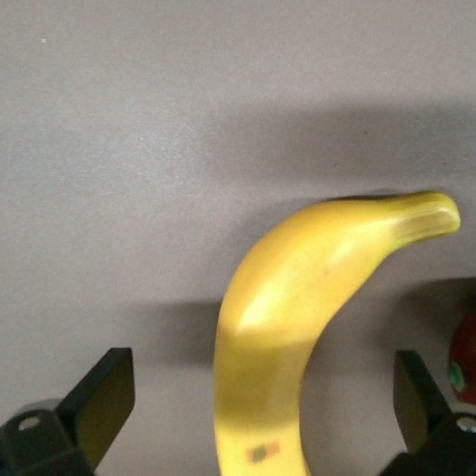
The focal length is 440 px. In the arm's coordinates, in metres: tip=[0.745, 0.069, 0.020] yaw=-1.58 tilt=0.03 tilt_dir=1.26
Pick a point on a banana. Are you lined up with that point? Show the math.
Banana: pixel (289, 317)
Where the gripper would land: (263, 374)
Offset right in the image ~ 0.011 m
Offset up in the image ~ 0.025 m
Image right, in the arm's axes = (cos(yaw), sin(yaw)) = (cos(-1.58), sin(-1.58)) = (-0.009, -1.000)
Image up, in the arm's axes = (-sin(yaw), cos(yaw)) = (1.000, -0.009)
Move = offset right * image right + offset up * image up = 0.011 * (-0.009, -1.000) + 0.025 * (1.000, -0.009) = (0.025, -0.011) m
Target = tip + move = (0.745, 0.069) + (0.025, -0.011) = (0.770, 0.058) m
Distance to move = sqrt(0.025**2 + (-0.011)**2) = 0.027 m
Lined up (within 0.02 m)? 0.027 >= 0.02, so no
